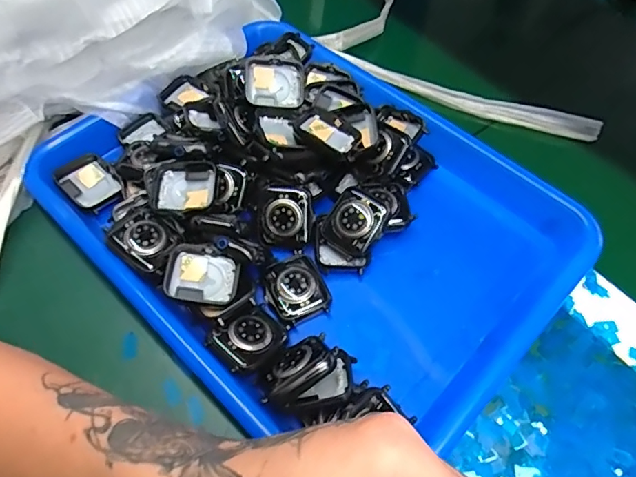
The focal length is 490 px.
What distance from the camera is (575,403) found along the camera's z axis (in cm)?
28.8

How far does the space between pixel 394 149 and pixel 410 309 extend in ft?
0.353

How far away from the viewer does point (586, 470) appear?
26.8 centimetres

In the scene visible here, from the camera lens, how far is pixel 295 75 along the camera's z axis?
1.182 feet

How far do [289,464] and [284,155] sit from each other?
204 mm

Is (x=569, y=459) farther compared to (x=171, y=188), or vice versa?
(x=171, y=188)

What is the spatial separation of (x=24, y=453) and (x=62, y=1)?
0.274 metres

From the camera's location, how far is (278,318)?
307mm

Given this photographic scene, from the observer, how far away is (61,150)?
0.358 metres

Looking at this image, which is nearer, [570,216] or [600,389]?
[600,389]

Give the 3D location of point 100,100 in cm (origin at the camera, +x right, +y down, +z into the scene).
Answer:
(-16.7, -10.6, 37.6)

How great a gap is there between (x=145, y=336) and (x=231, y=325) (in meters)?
0.061

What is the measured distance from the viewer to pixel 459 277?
333mm

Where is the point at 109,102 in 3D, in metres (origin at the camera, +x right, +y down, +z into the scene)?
(-0.159, -0.104, 0.375)

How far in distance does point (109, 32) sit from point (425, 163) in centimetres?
24.2

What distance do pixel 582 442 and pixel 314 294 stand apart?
0.174 metres

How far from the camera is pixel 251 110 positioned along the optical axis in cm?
34.8

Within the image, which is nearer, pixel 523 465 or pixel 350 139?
pixel 523 465

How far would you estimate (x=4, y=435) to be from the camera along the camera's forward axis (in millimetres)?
205

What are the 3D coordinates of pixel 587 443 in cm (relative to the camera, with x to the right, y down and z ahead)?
(15.1, 11.5, 27.6)

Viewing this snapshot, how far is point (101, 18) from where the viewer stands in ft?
1.099
